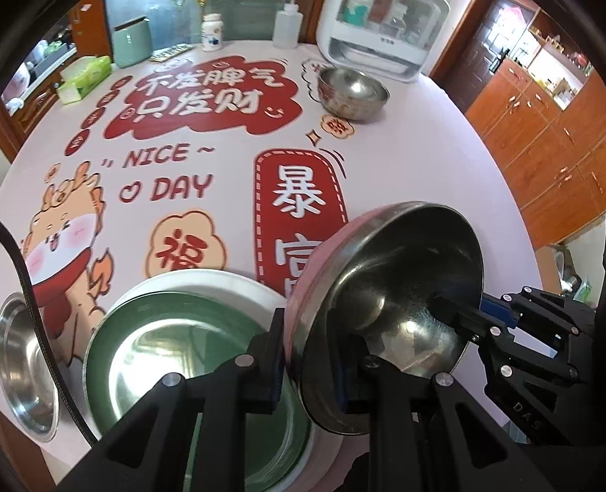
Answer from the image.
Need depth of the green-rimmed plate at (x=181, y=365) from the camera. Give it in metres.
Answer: 0.153 metres
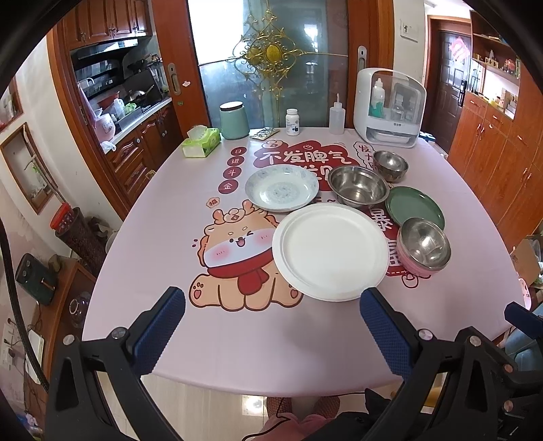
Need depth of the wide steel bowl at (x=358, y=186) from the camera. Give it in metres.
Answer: 0.499 metres
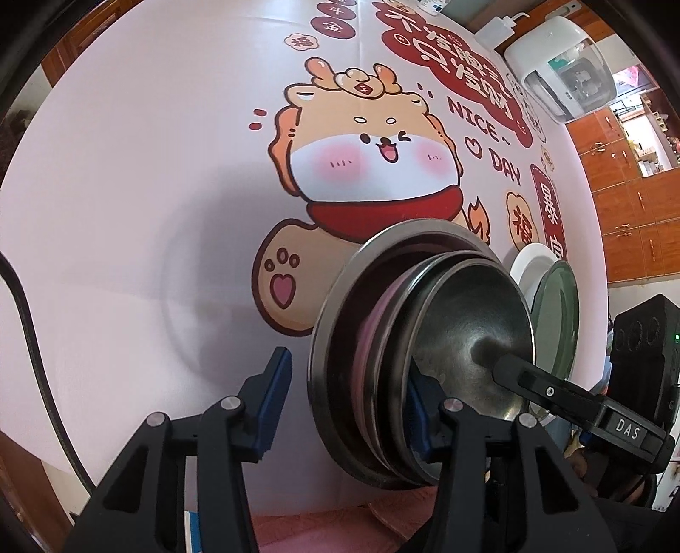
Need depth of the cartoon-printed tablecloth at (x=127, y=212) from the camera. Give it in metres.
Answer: 0.118 metres
